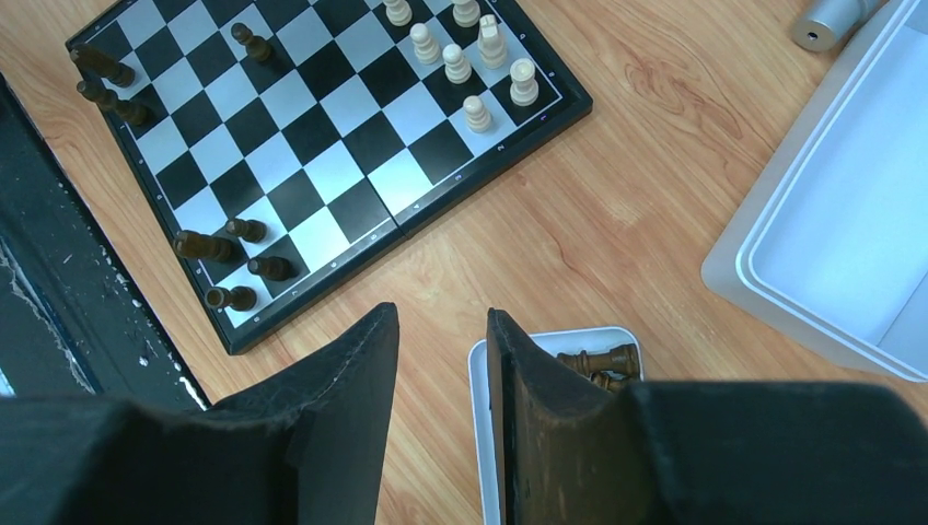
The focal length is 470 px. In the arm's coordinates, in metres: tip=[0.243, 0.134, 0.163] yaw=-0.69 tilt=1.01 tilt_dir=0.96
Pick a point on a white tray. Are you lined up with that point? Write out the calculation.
White tray: pixel (594, 339)
Where the gripper would land if it went straight down: (484, 318)
Gap right in the image ≈ 0.066 m
Gap up in the image ≈ -0.013 m
Image right, in the arm's axes = (cos(yaw), sin(yaw)) = (cos(-0.69), sin(-0.69)) = (0.771, -0.637)
Image up, in the arm's axes = (-sin(yaw), cos(yaw)) = (0.637, 0.771)
Move = gap right · image right + gap up · image up = 0.066 · (0.771, -0.637) + (-0.013) · (0.637, 0.771) = (0.043, -0.052) m
Goal = tip + move = (0.243, 0.134) + (0.043, -0.052) = (0.286, 0.082) m
Length of the move = √(0.043² + (-0.052)²) = 0.067 m
Lined up (within 0.02 m)? 0.067 ≥ 0.02, so no
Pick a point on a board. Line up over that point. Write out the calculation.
Board: pixel (314, 141)
Where the gripper would land if it went straight down: (484, 318)
Gap right in the image ≈ -0.110 m
Gap up in the image ≈ 0.118 m
Image right, in the arm's axes = (cos(yaw), sin(yaw)) = (cos(-0.69), sin(-0.69)) = (0.771, -0.637)
Image up, in the arm's axes = (-sin(yaw), cos(yaw)) = (0.637, 0.771)
Move = gap right · image right + gap up · image up = -0.110 · (0.771, -0.637) + 0.118 · (0.637, 0.771) = (-0.010, 0.161) m
Goal = tip + move = (0.243, 0.134) + (-0.010, 0.161) = (0.233, 0.295) m
Length of the move = √((-0.010)² + 0.161²) = 0.161 m
Lined up before moving (within 0.02 m)? 0.161 ≥ 0.02, so no
